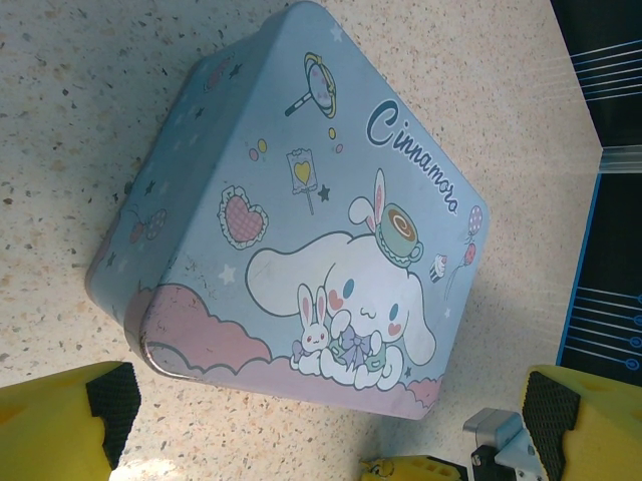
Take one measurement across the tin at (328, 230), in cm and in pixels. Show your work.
Physical size: about 18.1 cm
Opposite edges: (152, 148), (467, 296)
Size in the image = sqrt((467 - 152)^2 + (296 - 148)^2) = 348 px
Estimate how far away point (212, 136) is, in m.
0.123
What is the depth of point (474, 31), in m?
0.350
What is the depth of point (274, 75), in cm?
12.1
